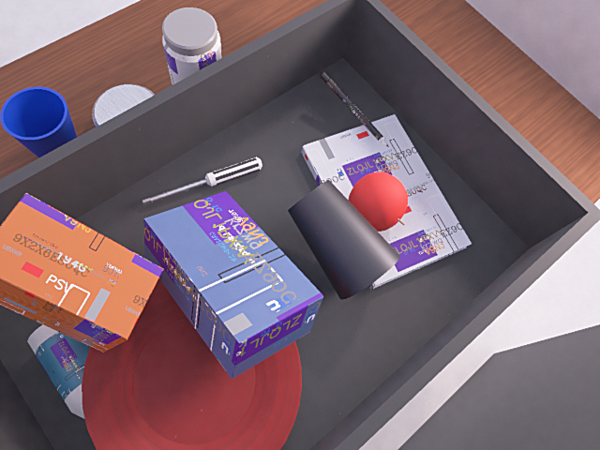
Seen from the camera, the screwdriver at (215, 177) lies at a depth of 23.7 inches.
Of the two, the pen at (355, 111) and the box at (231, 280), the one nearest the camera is the box.
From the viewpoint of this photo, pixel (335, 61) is 27.8 inches away.
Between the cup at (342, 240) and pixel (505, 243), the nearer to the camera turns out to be the cup at (342, 240).
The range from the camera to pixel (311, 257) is 23.3 inches.
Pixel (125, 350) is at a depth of 18.8 inches.
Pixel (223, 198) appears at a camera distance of 20.6 inches.
